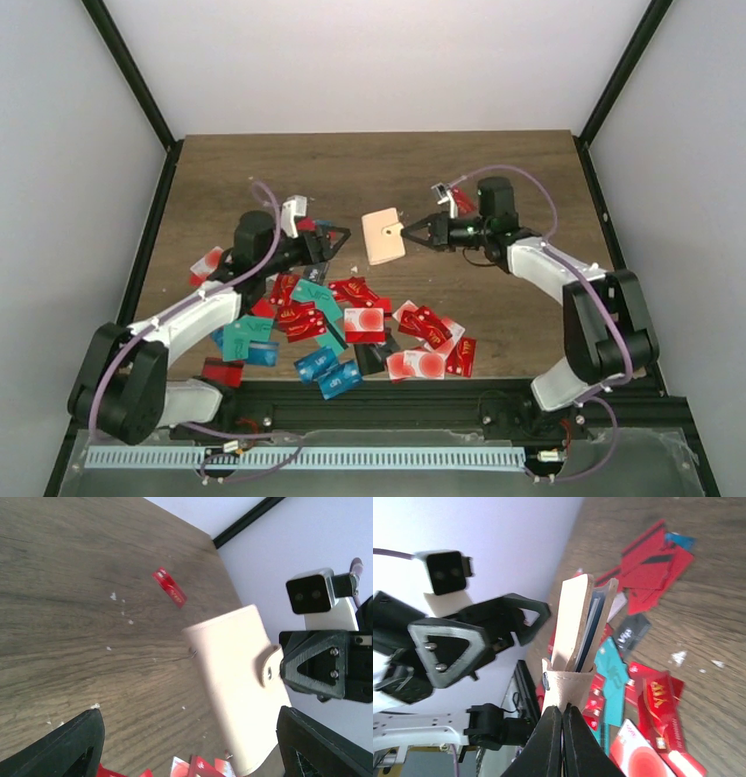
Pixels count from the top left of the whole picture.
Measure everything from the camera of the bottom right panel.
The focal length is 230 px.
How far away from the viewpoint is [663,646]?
0.274 m

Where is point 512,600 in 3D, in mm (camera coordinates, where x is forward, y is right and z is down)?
(257, -51, -41)

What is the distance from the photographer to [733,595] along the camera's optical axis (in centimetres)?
21.5

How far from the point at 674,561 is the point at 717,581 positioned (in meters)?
0.069

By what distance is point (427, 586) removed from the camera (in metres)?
0.229

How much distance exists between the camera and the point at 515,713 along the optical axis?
69.5 centimetres

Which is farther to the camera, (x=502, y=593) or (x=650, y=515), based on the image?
(x=502, y=593)

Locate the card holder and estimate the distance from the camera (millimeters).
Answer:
(574, 628), 90 millimeters

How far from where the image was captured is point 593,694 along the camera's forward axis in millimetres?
368

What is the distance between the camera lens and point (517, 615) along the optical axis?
27.3 cm

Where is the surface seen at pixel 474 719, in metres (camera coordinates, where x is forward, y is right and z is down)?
(0.492, -0.182, 0.179)

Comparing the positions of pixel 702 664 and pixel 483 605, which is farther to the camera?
pixel 483 605

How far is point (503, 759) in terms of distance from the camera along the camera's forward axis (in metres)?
0.695

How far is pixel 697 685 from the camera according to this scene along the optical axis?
22.5 cm

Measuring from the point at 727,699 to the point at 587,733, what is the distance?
0.194m

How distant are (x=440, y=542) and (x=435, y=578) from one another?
0.472 meters

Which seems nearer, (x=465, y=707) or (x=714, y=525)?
(x=714, y=525)

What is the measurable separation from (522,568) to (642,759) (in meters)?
0.603
